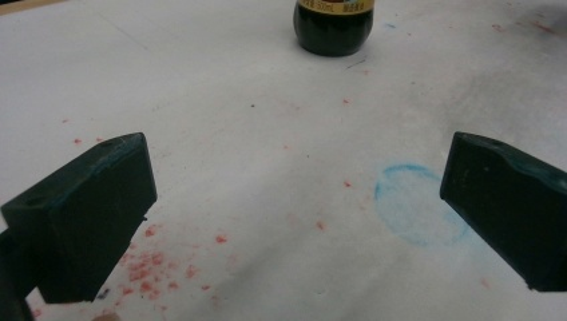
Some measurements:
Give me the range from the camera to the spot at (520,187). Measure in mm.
68 millimeters.
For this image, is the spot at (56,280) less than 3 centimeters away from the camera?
No.
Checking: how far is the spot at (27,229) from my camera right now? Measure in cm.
5.3 centimeters.
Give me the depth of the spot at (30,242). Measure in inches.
2.1 inches.
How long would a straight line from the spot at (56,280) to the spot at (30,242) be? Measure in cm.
0.9 centimeters.
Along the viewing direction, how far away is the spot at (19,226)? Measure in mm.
52 millimeters.
